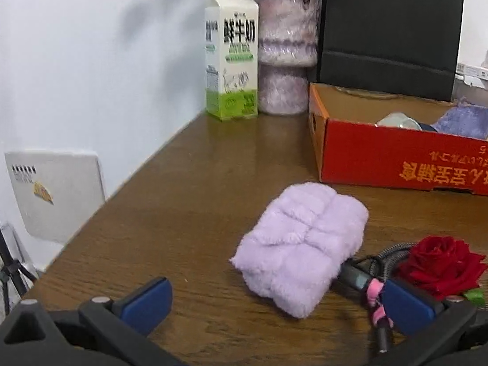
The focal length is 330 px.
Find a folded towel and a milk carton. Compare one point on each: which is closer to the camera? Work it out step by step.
Folded towel: pixel (302, 247), depth ≈ 18.1 cm
Milk carton: pixel (231, 55), depth ≈ 51.6 cm
Depths: 18.1 < 51.6
Closer: folded towel
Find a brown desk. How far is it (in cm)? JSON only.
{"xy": [200, 186], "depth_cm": 34.1}
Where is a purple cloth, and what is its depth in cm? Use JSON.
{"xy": [464, 119], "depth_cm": 41.9}
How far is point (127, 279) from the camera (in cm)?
21.2
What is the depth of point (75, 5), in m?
0.620
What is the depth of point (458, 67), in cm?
54.9
